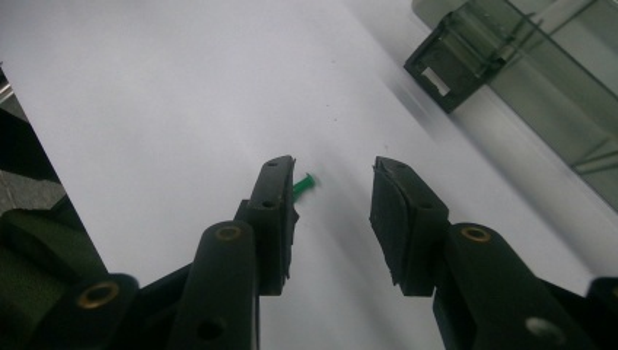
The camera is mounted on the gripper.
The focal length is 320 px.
Between the pin at <305, 183> and the spot at <171, 69>, the one lying at greater depth is the spot at <171, 69>.
The estimated distance from the spot at <118, 70> to the pin at <305, 183> is 11.8 centimetres.
In this photo, of the spot at <379, 301> and the spot at <118, 70>, the more distant one is the spot at <118, 70>.
In the real scene, the spot at <142, 165> and the spot at <222, 191> are separated by 4.5 centimetres, point to point.
The spot at <25, 236> sits 25.5 centimetres from the camera.
